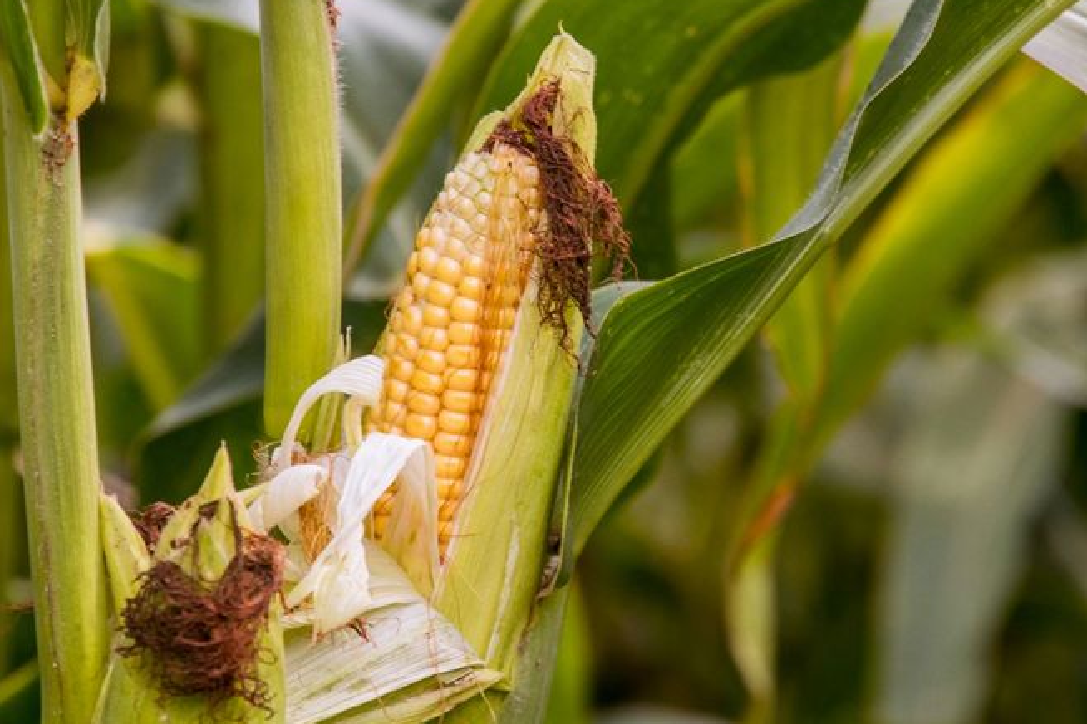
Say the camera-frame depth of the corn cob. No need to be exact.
0.77 meters

